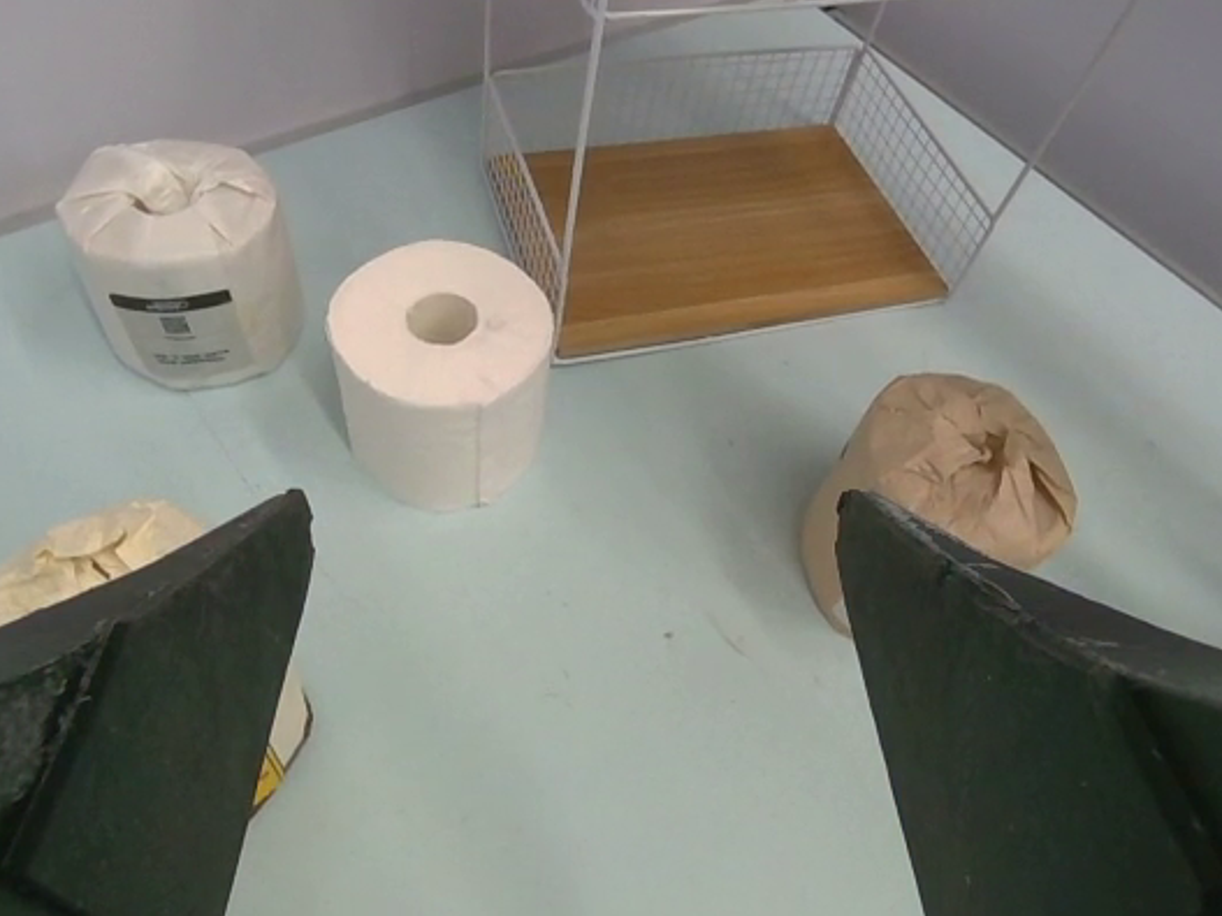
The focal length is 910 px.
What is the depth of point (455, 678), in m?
0.450
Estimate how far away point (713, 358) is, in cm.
59.5
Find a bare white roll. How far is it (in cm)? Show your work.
Pixel: (437, 328)
Opposite edges: (440, 242), (440, 509)
Apparent size = 509 - 242 = 267 px
Actual size ~ 14.4 cm
Depth = focal length * actual size / apparent size = 910 * 14.4 / 267 = 49.1 cm
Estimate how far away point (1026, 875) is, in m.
0.087
